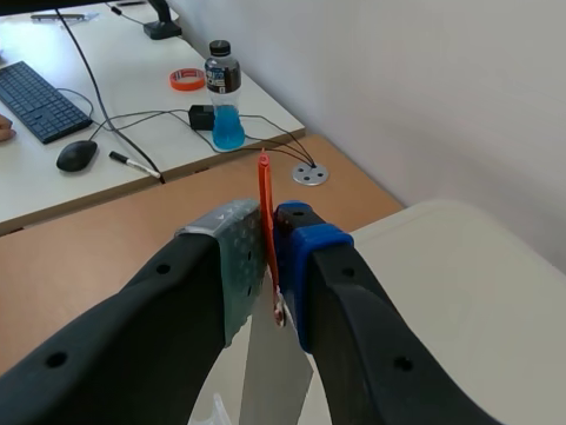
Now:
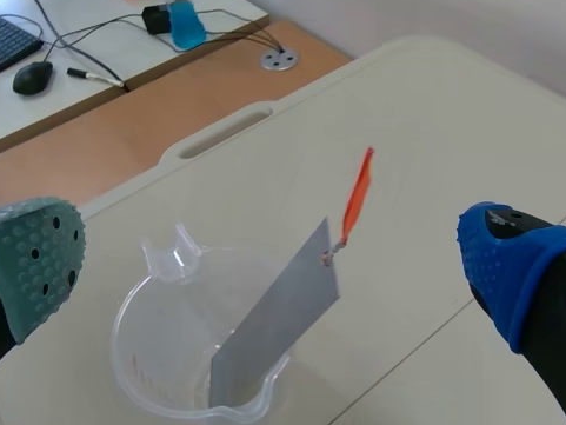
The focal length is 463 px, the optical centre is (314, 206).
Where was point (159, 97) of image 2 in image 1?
[192, 193]
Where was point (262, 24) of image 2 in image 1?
[298, 135]
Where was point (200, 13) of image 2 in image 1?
[242, 117]
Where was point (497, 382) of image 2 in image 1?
out of view
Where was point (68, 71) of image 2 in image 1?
[111, 154]
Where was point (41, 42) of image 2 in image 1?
[90, 121]
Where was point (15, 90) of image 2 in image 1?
[58, 165]
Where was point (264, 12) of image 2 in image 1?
[301, 124]
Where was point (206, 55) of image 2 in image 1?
[241, 159]
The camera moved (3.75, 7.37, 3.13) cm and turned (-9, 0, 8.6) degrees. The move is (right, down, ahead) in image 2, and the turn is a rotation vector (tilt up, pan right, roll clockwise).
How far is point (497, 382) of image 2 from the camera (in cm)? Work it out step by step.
Same point in image 1: out of view, so can't triangulate
Depth by eye ~ 28.1 cm
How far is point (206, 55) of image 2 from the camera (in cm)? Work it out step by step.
Same point in image 1: (241, 159)
Lens distortion: small
With the camera's turn undone = (241, 159) rotated by (9, 0, -8.6) degrees = (227, 96)
Shift in y = 96 - 55 = 41 px
Pixels from centre = 96 - 206 = -110 px
Depth = (focal length * move down - pixels from centre * move ahead) / shift = (463 * 7.37 - (-110) * 3.13) / 41 = (3412.31 - (-344.3)) / 41 = 3756.61 / 41 = 91.6 cm
